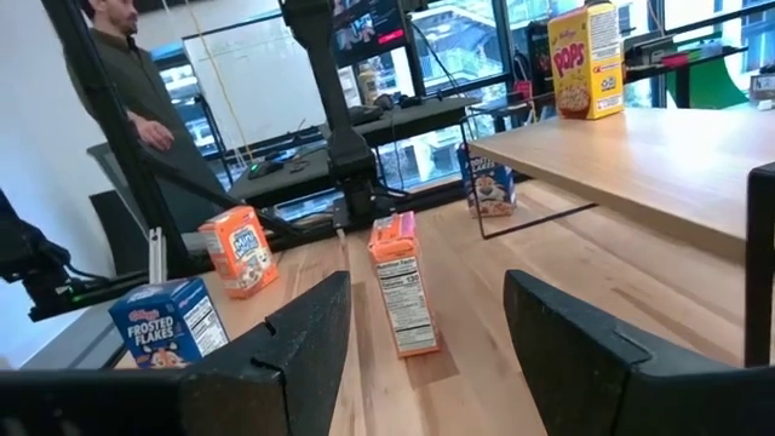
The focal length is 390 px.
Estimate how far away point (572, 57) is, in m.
0.47
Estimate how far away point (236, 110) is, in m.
2.41
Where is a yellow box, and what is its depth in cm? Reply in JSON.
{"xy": [585, 44], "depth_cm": 44.2}
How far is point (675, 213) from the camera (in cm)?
20.9
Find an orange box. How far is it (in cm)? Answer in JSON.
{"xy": [233, 231], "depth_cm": 57.6}
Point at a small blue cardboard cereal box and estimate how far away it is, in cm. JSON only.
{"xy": [165, 315], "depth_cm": 34.7}
